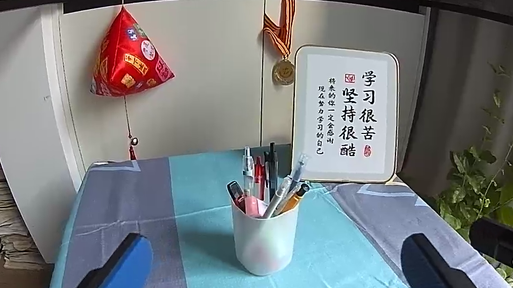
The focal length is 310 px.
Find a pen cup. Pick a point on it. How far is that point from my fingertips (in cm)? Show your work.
Where the fingertips would meet: at (280, 229), depth ~ 13.1 cm
Pen cup: at (263, 242), depth ~ 33.0 cm
Forward = object depth - fingertip depth = 33.0 - 13.1 = 19.9 cm
Right of the fingertips ~ -1.9 cm
Down from the fingertips ~ 6.8 cm
Straight-line distance = sqrt(forward**2 + right**2 + down**2) = sqrt(19.9**2 + (-1.9)**2 + 6.8**2) = 21.1 cm
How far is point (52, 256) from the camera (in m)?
0.78
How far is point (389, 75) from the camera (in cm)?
54.1
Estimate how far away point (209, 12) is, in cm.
68.4
